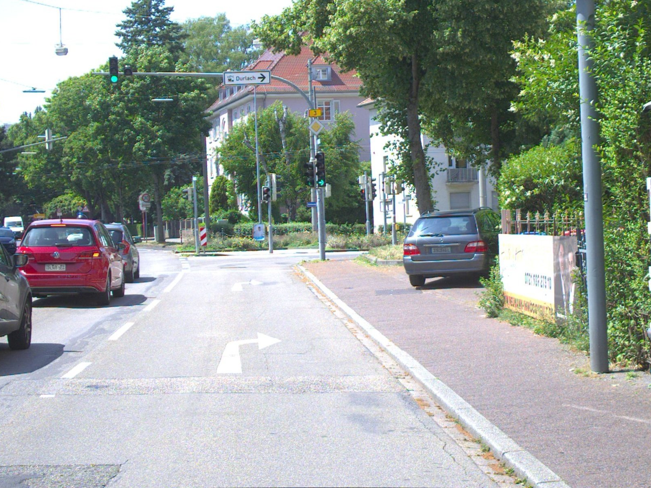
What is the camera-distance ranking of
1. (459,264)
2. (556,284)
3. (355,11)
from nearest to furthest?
1. (556,284)
2. (459,264)
3. (355,11)

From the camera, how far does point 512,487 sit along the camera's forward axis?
811cm

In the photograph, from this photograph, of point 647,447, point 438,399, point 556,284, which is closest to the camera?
point 647,447

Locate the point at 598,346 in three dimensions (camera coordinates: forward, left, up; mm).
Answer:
(13398, -2622, -978)

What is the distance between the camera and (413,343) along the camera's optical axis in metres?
16.6

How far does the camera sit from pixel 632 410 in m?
10.3

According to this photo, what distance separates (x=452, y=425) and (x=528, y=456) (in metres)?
1.76

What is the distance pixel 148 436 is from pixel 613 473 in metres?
3.42

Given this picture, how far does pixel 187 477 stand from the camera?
837cm

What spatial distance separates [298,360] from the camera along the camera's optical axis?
15466 millimetres

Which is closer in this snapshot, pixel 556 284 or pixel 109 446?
pixel 109 446

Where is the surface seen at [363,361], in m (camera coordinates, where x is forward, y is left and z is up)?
(15.34, -0.42, -1.28)

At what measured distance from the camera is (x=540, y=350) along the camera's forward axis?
1518cm

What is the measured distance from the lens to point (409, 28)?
3503cm

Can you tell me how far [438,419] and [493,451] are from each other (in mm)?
1648

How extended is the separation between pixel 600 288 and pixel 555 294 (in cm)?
241

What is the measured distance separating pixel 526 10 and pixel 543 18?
22.9 inches

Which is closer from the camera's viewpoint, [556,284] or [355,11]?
[556,284]

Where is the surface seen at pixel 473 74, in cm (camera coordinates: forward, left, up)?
(3618, -385, 438)

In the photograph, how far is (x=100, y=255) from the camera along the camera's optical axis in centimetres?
2504

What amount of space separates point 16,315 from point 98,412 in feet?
8.94

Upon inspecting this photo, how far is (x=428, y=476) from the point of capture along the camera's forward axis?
847cm

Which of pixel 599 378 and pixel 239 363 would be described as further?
pixel 239 363
